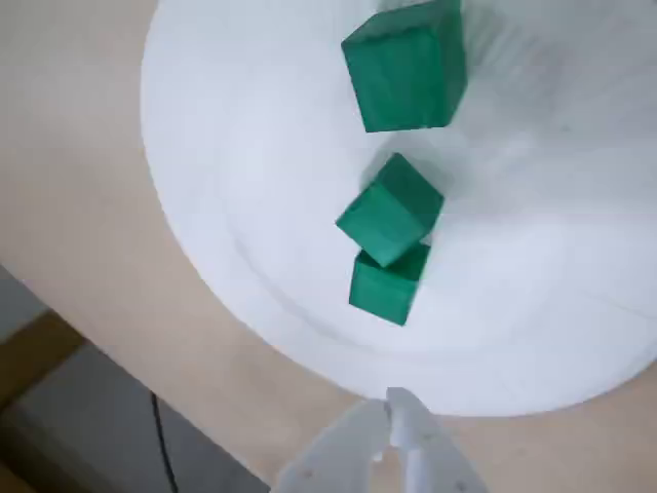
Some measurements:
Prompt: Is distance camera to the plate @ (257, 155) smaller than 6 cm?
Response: Nope

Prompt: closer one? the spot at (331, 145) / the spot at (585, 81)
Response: spot at (585, 81)

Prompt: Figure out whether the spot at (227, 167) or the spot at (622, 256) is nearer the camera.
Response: spot at (622, 256)

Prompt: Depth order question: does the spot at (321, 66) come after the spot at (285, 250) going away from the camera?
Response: Nope

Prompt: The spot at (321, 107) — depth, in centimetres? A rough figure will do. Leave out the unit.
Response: 11

